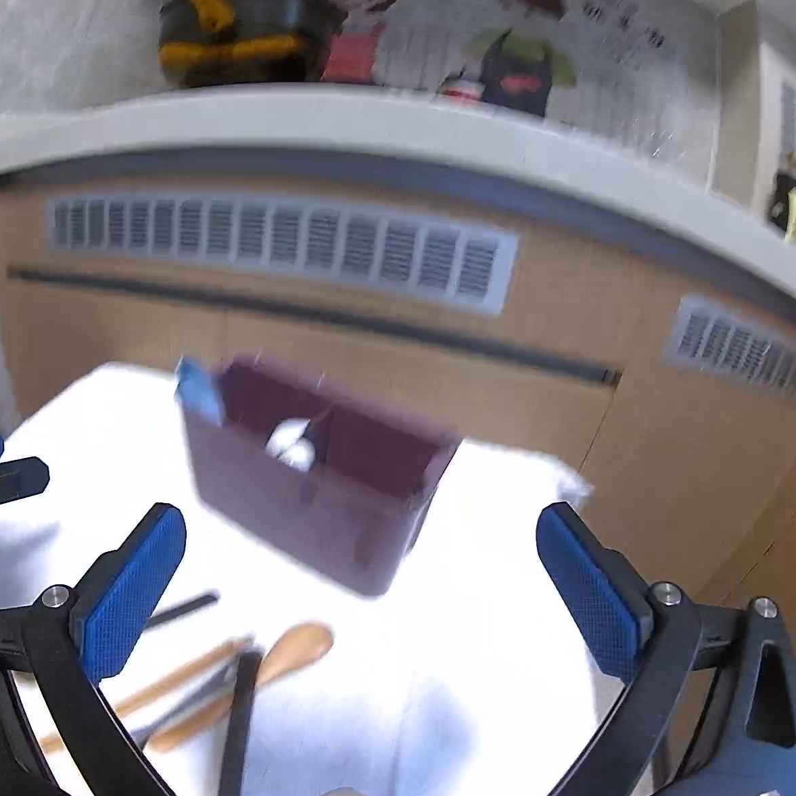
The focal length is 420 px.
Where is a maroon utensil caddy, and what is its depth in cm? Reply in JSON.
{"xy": [349, 517], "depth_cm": 23.3}
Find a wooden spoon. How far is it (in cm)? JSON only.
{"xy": [304, 643], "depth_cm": 22.5}
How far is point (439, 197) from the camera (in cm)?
34.8
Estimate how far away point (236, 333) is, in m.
0.450
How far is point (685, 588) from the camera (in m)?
0.513
